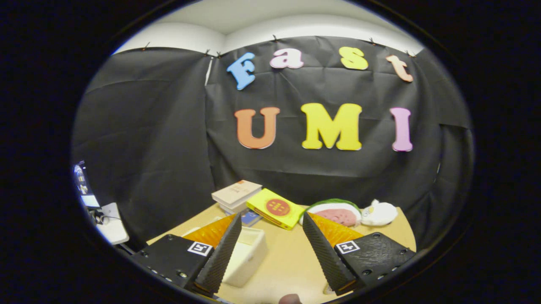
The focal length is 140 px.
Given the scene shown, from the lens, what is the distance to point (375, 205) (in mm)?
477

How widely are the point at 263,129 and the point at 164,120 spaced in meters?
0.730

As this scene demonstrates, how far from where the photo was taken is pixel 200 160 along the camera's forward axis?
0.972 metres

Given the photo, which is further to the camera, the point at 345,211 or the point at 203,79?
the point at 203,79

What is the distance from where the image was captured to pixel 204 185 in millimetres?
998

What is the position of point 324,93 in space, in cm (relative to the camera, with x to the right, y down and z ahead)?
(29.9, -42.0, 70.2)

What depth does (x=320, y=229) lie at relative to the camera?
10.3cm

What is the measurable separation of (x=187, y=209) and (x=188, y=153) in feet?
1.690

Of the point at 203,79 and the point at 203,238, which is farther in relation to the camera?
the point at 203,79

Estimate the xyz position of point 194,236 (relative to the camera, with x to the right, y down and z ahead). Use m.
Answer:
(-0.067, 0.080, 0.078)

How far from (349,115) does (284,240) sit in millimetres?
815

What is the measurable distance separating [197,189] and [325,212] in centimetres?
94.7

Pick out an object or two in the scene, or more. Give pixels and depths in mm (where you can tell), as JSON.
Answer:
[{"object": "round red label", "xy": [274, 207], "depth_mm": 607}, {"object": "lit screen", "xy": [82, 182]}, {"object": "small white plush toy", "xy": [379, 213], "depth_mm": 426}, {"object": "white open-topped plastic box", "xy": [247, 257]}, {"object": "light wooden tabletop", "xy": [287, 261]}]

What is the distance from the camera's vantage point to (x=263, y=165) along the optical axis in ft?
2.993

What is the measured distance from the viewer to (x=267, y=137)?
0.875 m

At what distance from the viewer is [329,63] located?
63.4 centimetres

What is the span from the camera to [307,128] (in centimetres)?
78.2
